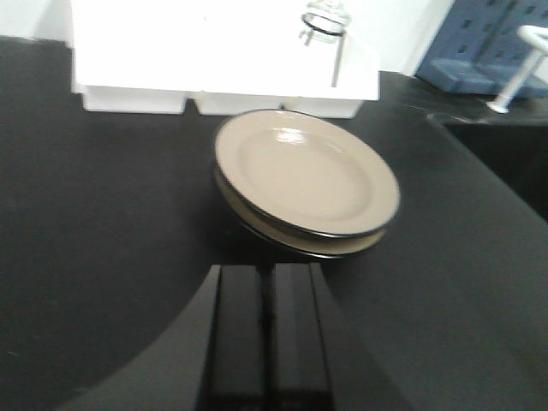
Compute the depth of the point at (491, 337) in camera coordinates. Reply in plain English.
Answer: Estimated at 46.8 centimetres.
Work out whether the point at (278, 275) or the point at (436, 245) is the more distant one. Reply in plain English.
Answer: I'd go with the point at (436, 245).
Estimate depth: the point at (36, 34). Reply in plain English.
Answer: It's about 67.2 centimetres away.
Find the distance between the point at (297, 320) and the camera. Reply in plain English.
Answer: About 9.7 centimetres.
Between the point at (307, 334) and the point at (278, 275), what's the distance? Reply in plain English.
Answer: My estimate is 2.3 centimetres.
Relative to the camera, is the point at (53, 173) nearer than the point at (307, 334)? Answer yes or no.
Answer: no
